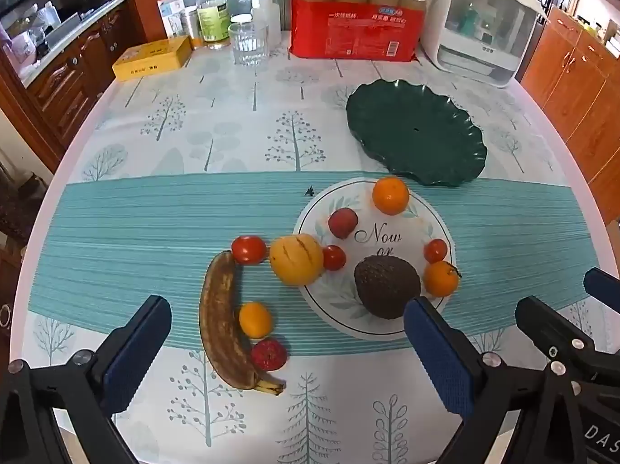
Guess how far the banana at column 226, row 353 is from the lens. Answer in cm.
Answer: 22.8 centimeters
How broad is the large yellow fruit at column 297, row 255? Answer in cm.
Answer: 5.0 centimeters
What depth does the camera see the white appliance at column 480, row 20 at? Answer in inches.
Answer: 14.9 inches
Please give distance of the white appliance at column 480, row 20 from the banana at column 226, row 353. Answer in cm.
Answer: 76.2 centimeters
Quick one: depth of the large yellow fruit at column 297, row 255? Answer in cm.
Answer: 25.2 centimeters
